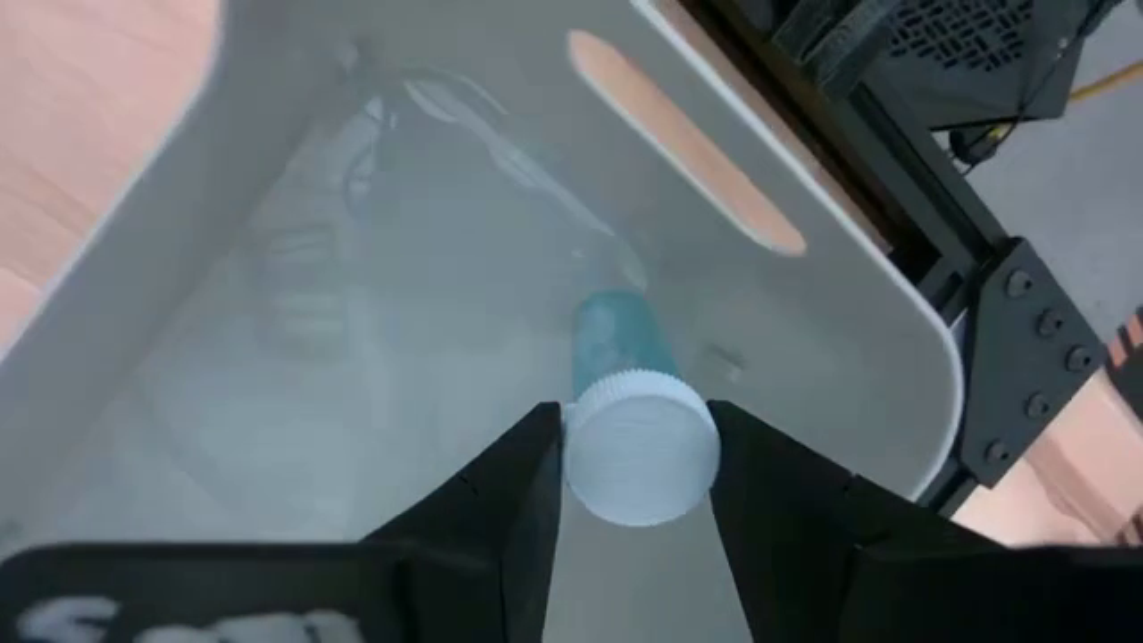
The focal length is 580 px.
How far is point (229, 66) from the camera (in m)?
0.133
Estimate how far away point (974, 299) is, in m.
0.174
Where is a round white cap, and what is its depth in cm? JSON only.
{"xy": [640, 431], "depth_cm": 9.1}
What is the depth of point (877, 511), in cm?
6.4
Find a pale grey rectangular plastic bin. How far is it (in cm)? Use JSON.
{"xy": [431, 170], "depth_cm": 14.8}
